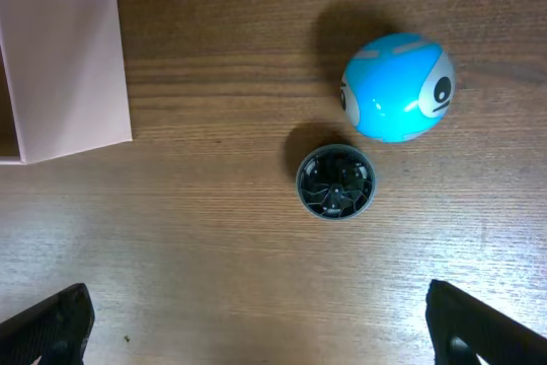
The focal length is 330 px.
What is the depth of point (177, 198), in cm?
26.9
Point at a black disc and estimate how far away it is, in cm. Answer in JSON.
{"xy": [335, 177], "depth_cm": 21.5}
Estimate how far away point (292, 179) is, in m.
0.248
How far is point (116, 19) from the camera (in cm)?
24.0
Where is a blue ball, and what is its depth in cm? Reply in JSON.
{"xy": [398, 82], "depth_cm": 16.7}
